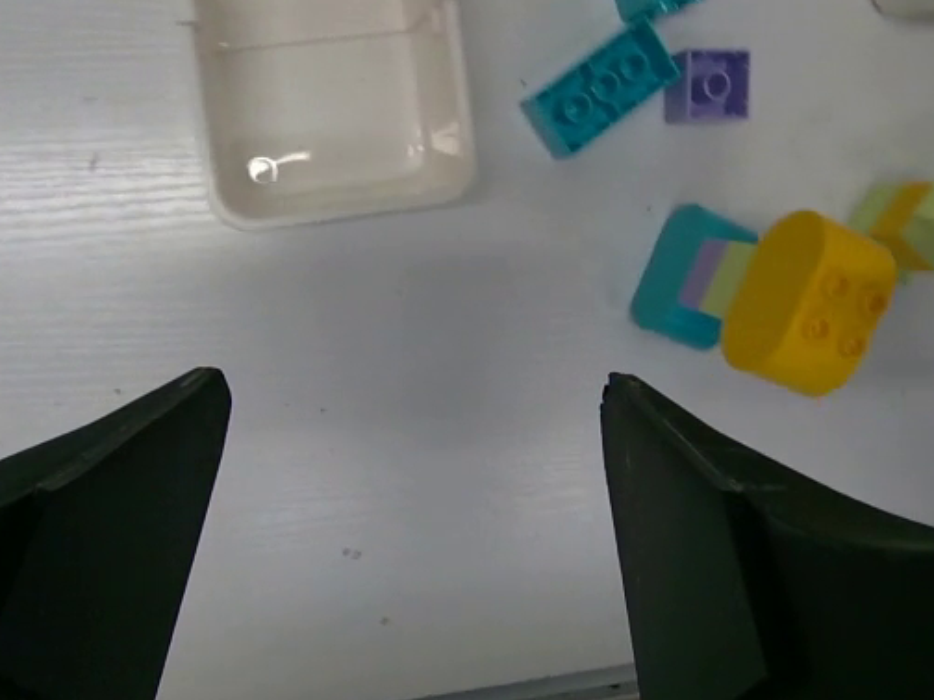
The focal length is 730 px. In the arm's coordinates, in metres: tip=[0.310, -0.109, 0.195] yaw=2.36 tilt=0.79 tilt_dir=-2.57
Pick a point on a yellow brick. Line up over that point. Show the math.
Yellow brick: at (808, 308)
Going straight down, the gripper lands at: (333, 297)
Error right in the image: about 0.153 m
Error up in the image: about 0.005 m
Image right, in the arm's axes = (cos(yaw), sin(yaw)) = (cos(2.36), sin(2.36)) = (-0.710, 0.704)
Image up, in the arm's axes = (-sin(yaw), cos(yaw)) = (-0.704, -0.710)
Move = error right * image right + error up * image up = 0.153 * (-0.710, 0.704) + 0.005 * (-0.704, -0.710) = (-0.112, 0.104) m
Target = tip + move = (0.310, -0.109) + (-0.112, 0.104) = (0.198, -0.005) m
Length of the move = sqrt((-0.112)^2 + 0.104^2) = 0.153 m
Lined up to begin with (within 0.02 m)? 0.153 >= 0.02, so no
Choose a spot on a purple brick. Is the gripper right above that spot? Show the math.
Purple brick: at (710, 91)
Going straight down, the gripper lands at: (333, 297)
Error right in the image: about 0.171 m
Error up in the image: about 0.094 m
Image right, in the arm's axes = (cos(yaw), sin(yaw)) = (cos(2.36), sin(2.36)) = (-0.710, 0.704)
Image up, in the arm's axes = (-sin(yaw), cos(yaw)) = (-0.704, -0.710)
Move = error right * image right + error up * image up = 0.171 * (-0.710, 0.704) + 0.094 * (-0.704, -0.710) = (-0.188, 0.054) m
Target = tip + move = (0.310, -0.109) + (-0.188, 0.054) = (0.122, -0.055) m
Length of the move = sqrt((-0.188)^2 + 0.054^2) = 0.196 m
Lined up (within 0.02 m)? 0.196 >= 0.02, so no
